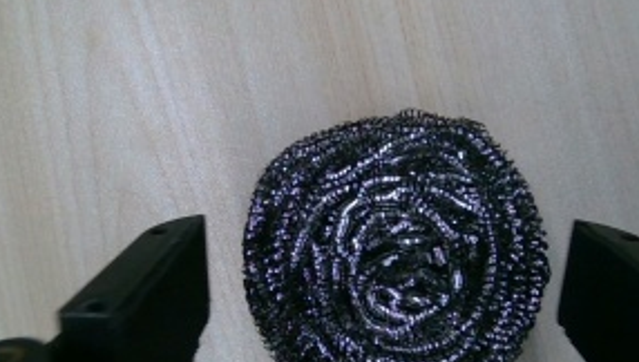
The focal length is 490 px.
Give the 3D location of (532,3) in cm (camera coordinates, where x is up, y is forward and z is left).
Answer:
(4.4, 12.0, -5.3)

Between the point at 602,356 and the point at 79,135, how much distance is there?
13.1 cm

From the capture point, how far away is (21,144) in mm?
133

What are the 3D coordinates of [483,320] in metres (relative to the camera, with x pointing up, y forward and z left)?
(-0.024, 0.082, -0.028)

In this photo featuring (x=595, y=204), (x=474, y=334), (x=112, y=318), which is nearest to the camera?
(x=112, y=318)

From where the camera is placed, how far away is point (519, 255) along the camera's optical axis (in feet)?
0.27

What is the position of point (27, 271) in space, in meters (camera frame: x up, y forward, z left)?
(-0.024, 0.131, 0.078)

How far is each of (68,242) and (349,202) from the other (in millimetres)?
87

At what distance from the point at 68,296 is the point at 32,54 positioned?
0.07 metres

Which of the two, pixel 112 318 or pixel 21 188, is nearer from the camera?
pixel 112 318

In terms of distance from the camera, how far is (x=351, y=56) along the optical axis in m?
0.12

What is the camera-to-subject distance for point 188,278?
0.09 metres

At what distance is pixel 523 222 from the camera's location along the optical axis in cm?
8.4

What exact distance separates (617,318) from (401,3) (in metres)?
0.09

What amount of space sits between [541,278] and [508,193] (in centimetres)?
1.6

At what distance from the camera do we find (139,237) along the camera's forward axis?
0.09m

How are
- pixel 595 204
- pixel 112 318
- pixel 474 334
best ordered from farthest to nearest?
pixel 595 204 → pixel 474 334 → pixel 112 318

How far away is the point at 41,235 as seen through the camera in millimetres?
132

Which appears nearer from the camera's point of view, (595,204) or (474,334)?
(474,334)

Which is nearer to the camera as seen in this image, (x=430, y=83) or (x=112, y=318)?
(x=112, y=318)

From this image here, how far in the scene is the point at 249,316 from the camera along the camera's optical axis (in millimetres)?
124

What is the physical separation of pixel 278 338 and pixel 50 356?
0.04 metres

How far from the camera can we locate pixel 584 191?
11.6 centimetres
